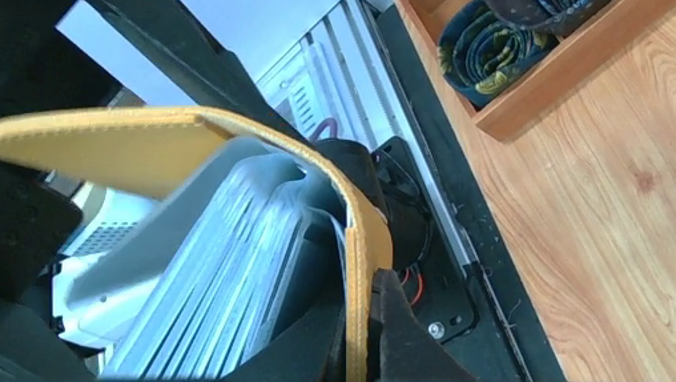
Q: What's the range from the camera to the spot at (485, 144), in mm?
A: 489 millimetres
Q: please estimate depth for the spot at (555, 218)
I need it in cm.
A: 42.7 centimetres
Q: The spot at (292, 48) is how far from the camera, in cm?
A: 71.1 centimetres
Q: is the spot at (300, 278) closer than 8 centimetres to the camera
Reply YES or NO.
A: NO
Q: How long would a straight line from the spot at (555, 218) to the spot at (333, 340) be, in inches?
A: 14.7 inches
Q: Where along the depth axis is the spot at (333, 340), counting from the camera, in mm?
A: 95 millimetres
